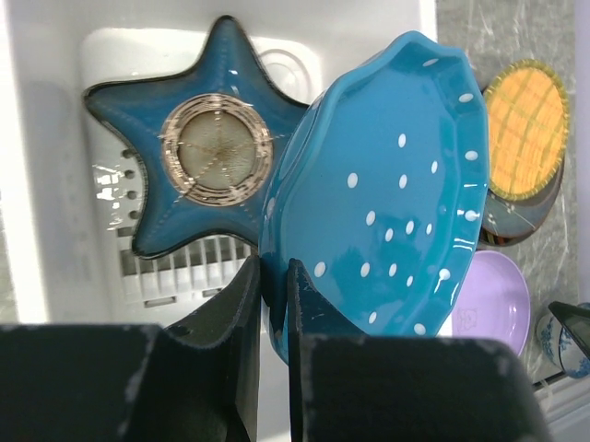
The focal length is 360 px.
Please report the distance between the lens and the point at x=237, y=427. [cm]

8.0

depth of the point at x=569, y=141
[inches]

23.9

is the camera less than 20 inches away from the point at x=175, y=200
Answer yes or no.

Yes.

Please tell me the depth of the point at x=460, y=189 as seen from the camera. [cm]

23.9

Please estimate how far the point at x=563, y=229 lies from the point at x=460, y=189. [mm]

515

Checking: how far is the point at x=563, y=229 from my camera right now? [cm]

61.3

